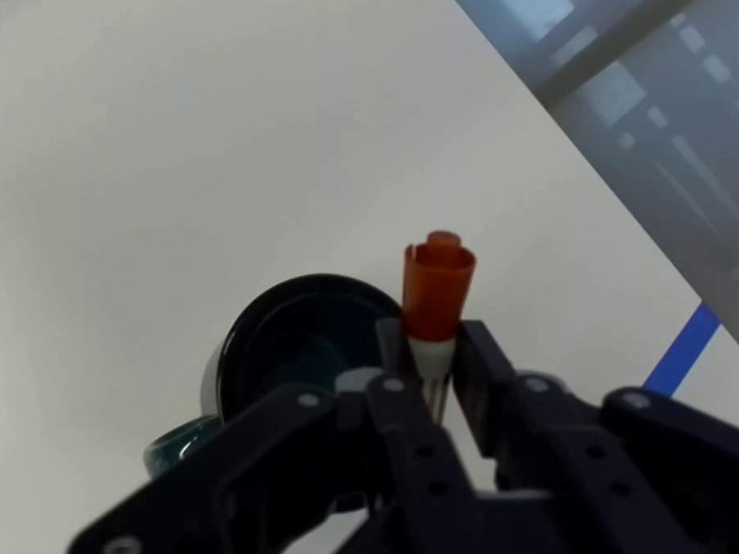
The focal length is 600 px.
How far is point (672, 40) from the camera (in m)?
1.354
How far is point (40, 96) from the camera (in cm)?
33.6
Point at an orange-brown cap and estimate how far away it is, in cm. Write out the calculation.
Position in the image: (439, 260)
Opposite edges: (435, 340), (441, 231)
Span in the image = sqrt((441 - 435)^2 + (340 - 231)^2) = 109 px
Real span ≈ 3.0 cm
Distance from the camera = focal length * real span / span in the image = 600 * 3.0 / 109 = 16.5 cm
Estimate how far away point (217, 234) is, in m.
0.352
